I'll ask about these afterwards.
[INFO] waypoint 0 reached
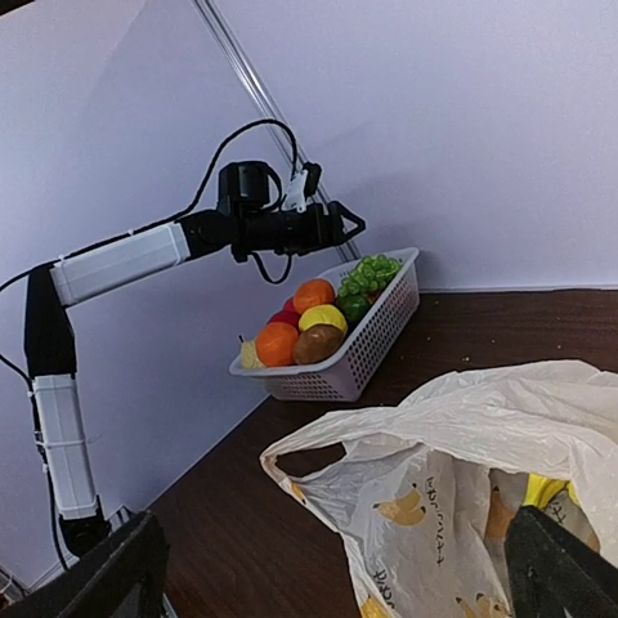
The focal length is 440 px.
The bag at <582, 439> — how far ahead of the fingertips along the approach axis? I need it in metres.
0.103
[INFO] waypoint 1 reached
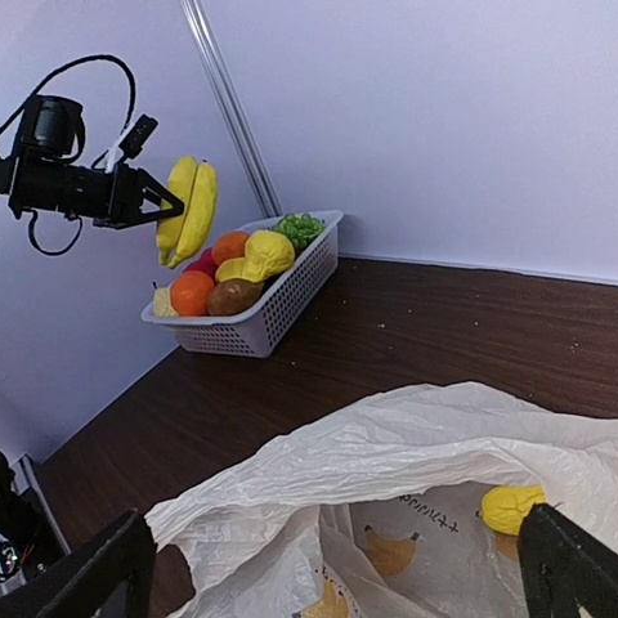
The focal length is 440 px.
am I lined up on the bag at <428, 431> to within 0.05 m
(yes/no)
No
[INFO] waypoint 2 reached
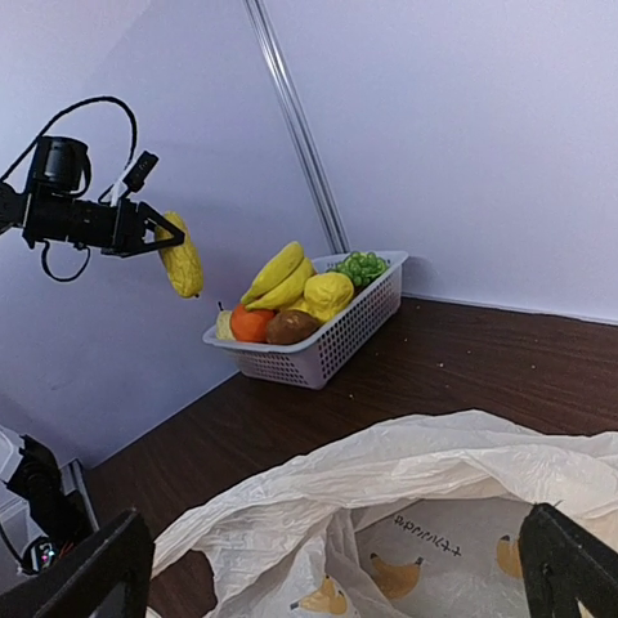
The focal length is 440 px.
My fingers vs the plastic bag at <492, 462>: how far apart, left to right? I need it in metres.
0.103 right
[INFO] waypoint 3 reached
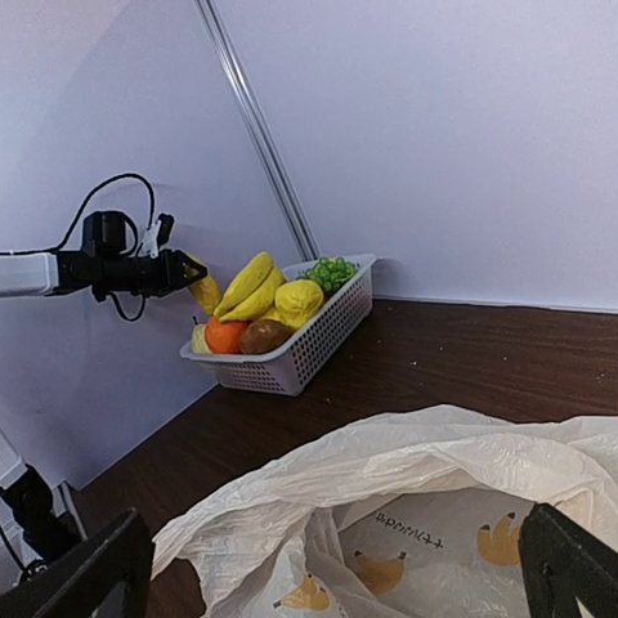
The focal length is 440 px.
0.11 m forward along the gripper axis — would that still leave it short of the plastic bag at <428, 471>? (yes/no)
Yes
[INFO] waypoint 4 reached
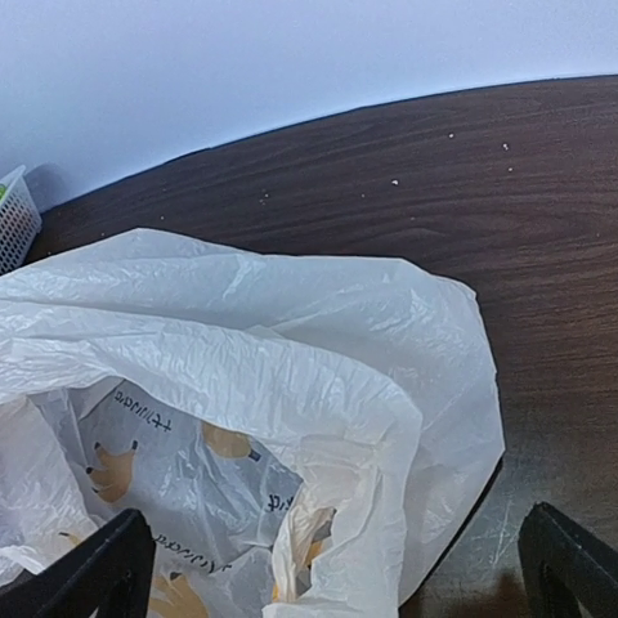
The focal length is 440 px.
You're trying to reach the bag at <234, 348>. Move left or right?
left
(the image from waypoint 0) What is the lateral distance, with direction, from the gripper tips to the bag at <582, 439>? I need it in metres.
0.142 right
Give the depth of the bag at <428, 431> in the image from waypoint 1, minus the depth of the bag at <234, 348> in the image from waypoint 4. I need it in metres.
0.089
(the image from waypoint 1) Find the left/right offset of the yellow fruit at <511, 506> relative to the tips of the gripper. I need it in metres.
0.143 right
